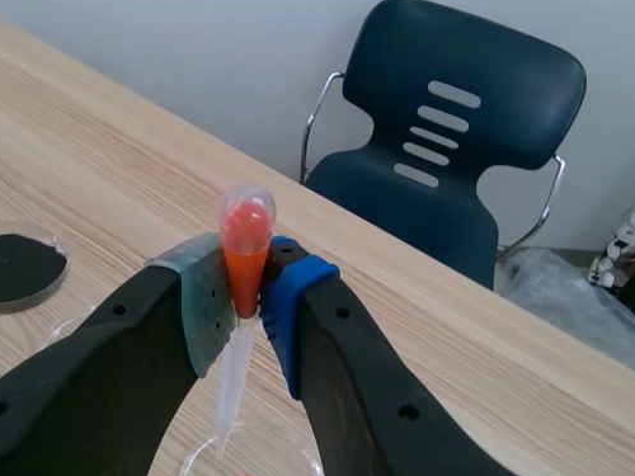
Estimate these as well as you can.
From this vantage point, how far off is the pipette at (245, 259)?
About 0.099 m.
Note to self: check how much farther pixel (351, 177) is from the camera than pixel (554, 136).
About 0.161 m.
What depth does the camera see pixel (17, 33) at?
About 0.643 m.
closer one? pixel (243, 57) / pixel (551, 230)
Pixel (243, 57).
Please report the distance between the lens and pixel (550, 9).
About 1.057 m.
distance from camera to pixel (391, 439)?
About 0.060 m.
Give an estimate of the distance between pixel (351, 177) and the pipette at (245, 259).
About 1.002 m.
